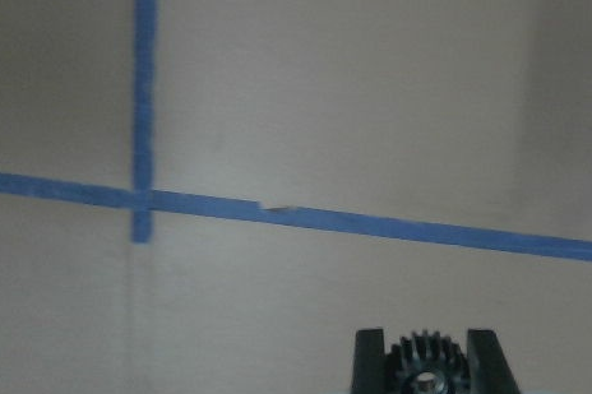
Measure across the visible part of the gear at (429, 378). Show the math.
Physical span ≈ 1.9 cm
Edges: (388, 382), (468, 375)
Apparent span = √((468 - 388)² + (382 - 375)²) = 80 px
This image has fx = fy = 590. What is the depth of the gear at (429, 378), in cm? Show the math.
Depth = focal length × physical span / apparent span = 590 × 1.9 / 80 = 14.0 cm
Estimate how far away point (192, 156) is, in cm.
27.1
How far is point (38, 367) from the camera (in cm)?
29.9
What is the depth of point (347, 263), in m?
0.282
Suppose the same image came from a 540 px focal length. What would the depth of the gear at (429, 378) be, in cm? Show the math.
Depth = focal length × physical span / apparent span = 540 × 1.9 / 80 = 12.8 cm
